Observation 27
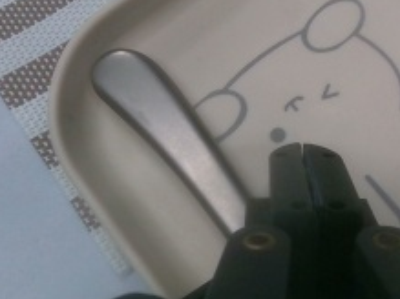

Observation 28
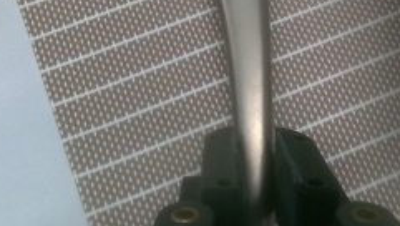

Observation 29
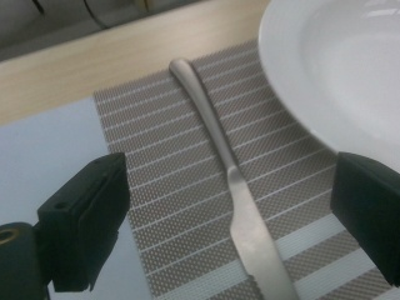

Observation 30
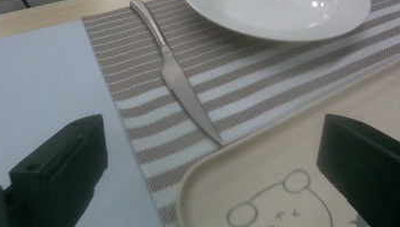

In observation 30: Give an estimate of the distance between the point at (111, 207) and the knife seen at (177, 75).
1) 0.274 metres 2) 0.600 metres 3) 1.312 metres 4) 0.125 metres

4)

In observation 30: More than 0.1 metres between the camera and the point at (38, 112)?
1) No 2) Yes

2)

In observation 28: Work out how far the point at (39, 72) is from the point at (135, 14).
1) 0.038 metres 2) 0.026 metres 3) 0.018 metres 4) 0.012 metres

1)

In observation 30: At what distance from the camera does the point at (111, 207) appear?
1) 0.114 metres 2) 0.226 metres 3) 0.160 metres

3)

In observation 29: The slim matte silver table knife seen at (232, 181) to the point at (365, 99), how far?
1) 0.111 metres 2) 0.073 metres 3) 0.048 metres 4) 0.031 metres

1)

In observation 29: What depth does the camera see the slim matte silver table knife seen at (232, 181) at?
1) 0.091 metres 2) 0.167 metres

2)

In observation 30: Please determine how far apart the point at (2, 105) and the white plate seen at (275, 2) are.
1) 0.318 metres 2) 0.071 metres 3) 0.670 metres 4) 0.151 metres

1)

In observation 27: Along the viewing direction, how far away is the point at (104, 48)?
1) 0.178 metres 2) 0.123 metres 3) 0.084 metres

2)

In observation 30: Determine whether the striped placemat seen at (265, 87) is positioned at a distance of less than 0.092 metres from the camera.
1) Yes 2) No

2)

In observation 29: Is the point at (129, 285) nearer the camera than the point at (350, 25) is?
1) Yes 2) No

1)

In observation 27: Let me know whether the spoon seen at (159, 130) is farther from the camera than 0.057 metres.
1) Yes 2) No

1)

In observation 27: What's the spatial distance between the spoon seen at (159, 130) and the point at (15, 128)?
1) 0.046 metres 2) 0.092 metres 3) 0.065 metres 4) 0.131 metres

1)

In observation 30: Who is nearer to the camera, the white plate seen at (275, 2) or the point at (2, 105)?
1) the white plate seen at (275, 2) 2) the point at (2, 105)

2)

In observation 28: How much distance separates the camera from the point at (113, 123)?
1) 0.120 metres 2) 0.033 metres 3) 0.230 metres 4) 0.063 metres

1)

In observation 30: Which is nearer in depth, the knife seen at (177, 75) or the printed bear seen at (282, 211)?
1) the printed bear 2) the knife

1)

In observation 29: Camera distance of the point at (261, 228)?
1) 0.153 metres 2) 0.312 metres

1)

